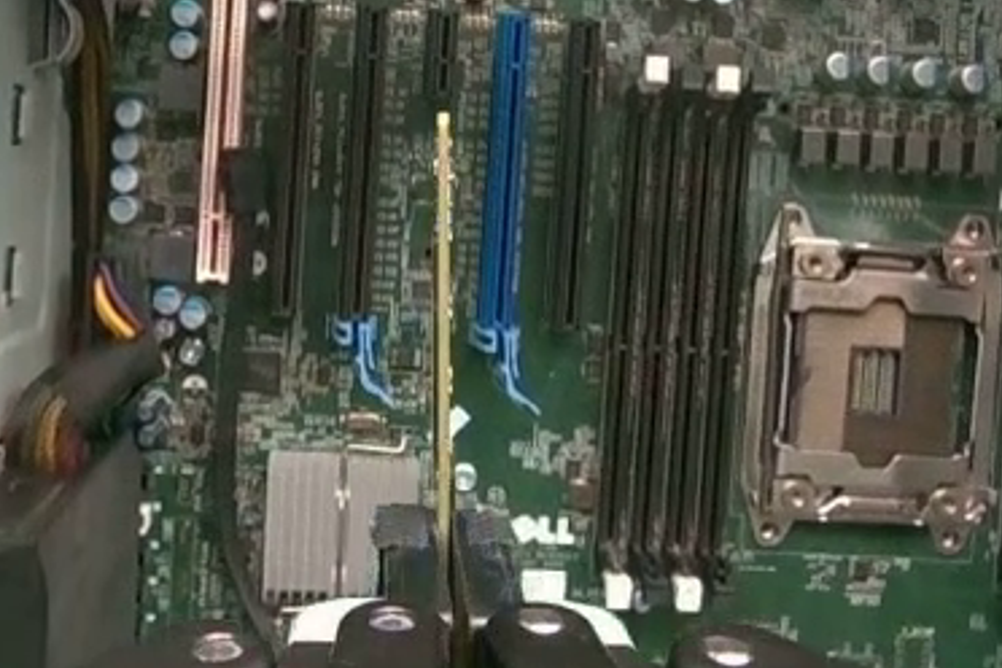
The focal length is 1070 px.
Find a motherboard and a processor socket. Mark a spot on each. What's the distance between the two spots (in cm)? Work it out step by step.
Motherboard: pixel (766, 127), depth ≈ 31.3 cm
Processor socket: pixel (874, 335), depth ≈ 31.2 cm
Gap across the image ≈ 6.9 cm
Depth gap = 31.3 - 31.2 = 0.1 cm
Total distance = √(gap across the image² + depth gap²) = √(6.9² + 0.1²) = 6.9 cm
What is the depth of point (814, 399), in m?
0.312
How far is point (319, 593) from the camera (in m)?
0.303
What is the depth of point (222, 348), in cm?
29.8
